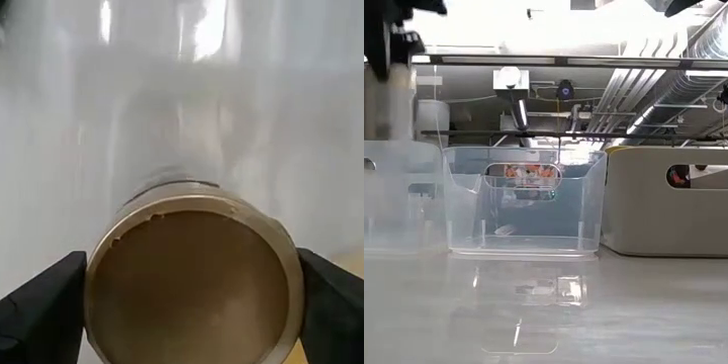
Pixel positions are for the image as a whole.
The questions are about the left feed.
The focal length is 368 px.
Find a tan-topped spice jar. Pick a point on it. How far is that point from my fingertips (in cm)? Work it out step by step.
Where the fingertips would meet: at (187, 270), depth: about 11.0 cm
Tan-topped spice jar: at (190, 300), depth: about 9.4 cm
Ahead = object depth - fingertip depth = 9.4 - 11.0 = -1.6 cm
Right of the fingertips: about -0.1 cm
Down from the fingertips: about 0.5 cm
Straight-line distance = sqrt(ahead^2 + right^2 + down^2) = sqrt((-1.6)^2 + (-0.1)^2 + 0.5^2) = 1.7 cm
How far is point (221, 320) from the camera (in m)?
0.095
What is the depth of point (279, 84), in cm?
27.3
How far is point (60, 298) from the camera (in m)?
0.079
